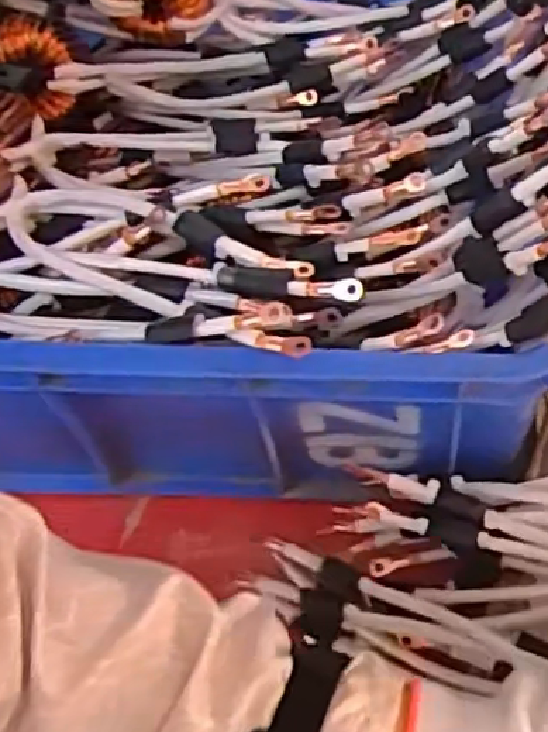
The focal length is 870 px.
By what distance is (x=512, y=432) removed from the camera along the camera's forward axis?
1.944ft

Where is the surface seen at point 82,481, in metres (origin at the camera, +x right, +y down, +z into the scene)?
(-0.131, 0.080, 0.657)

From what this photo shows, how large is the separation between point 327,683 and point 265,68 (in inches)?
18.80

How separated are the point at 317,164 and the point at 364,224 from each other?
50 millimetres

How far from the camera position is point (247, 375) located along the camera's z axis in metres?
0.469

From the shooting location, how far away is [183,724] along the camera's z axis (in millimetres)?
373

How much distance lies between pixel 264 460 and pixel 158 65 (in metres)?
0.332

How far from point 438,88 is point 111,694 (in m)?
0.469

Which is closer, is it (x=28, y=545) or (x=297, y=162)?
(x=28, y=545)

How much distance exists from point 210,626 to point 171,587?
27 millimetres

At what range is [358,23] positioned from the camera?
0.675m

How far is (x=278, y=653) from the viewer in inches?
15.59

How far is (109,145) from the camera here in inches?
25.59

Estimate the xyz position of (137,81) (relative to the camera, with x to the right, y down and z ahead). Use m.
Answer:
(-0.105, -0.225, 0.700)

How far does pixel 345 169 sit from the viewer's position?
0.552m

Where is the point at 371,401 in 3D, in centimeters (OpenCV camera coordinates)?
(5.7, 2.0, 50.3)

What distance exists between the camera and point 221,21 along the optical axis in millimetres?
705

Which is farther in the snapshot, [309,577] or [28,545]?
[309,577]

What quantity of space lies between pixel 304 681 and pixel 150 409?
214 mm

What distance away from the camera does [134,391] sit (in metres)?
0.508
